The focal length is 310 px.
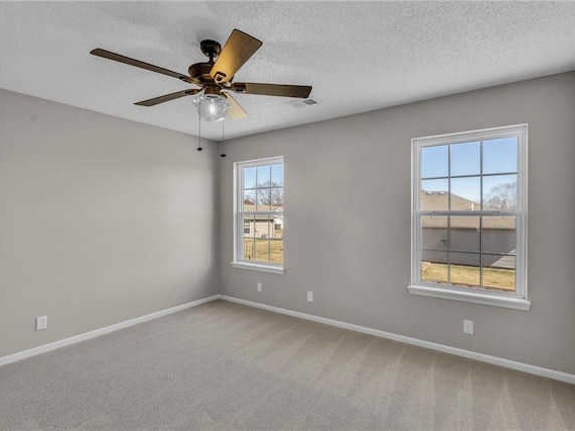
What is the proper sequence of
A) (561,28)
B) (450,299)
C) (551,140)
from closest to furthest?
(561,28) → (551,140) → (450,299)

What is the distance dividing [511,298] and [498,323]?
251mm

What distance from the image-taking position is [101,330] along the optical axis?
3.62 metres

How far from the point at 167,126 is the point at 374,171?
274 cm

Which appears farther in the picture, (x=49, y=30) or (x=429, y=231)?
(x=429, y=231)

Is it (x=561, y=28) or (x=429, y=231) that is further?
(x=429, y=231)

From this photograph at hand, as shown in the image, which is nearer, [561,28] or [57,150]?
[561,28]

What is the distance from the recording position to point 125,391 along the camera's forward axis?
247 cm

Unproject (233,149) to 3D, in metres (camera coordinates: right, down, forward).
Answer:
(-0.82, -1.02, 4.82)

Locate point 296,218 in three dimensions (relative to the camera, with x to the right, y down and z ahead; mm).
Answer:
(118, 33, 4135)

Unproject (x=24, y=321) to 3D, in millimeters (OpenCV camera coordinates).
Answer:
(-2503, 1010, 3074)

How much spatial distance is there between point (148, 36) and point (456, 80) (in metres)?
2.42

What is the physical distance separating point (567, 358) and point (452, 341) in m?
0.85

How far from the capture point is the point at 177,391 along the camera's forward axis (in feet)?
8.10

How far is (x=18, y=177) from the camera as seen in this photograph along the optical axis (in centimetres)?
303

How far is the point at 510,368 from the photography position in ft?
8.77

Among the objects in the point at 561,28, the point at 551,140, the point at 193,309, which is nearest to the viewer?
the point at 561,28

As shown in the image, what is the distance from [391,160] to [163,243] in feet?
10.1

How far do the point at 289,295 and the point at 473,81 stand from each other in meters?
3.15

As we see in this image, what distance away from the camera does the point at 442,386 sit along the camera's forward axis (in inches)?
95.6

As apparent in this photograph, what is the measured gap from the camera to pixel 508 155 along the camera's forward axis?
2761 mm

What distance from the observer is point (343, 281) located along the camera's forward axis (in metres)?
3.70

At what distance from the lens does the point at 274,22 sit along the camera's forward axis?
1883 mm
